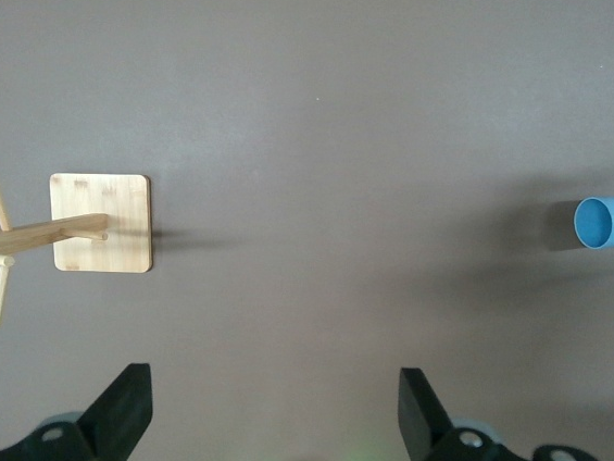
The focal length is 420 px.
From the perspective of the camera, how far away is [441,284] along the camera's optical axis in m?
0.679

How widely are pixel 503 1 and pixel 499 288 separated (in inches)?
17.17

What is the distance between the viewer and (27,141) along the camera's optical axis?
26.16 inches

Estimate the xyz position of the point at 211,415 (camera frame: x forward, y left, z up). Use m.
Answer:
(0.718, 0.165, -0.319)

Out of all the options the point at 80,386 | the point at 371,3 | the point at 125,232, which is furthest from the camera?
the point at 80,386

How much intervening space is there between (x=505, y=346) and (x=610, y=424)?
0.740ft

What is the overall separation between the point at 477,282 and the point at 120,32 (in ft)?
2.241

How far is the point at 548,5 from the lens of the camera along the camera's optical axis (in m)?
0.621

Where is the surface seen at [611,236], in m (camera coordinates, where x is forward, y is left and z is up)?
(0.602, -0.435, -0.009)

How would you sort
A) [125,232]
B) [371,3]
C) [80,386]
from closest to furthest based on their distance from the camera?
[371,3]
[125,232]
[80,386]

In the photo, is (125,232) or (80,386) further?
(80,386)

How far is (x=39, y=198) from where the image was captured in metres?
0.676

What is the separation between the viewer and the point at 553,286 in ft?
2.220

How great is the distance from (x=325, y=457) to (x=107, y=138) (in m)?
0.644

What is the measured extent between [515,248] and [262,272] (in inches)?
15.98

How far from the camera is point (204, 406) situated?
0.716 m

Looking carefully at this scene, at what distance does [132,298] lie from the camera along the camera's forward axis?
694 millimetres

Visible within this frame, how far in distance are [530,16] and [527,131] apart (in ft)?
0.544

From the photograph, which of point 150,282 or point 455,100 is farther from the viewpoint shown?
point 150,282

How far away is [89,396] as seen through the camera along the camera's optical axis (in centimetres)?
71.8

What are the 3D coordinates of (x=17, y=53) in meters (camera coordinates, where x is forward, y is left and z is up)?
(0.647, 0.451, 0.276)

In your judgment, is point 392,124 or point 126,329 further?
point 126,329

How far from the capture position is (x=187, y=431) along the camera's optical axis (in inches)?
28.46
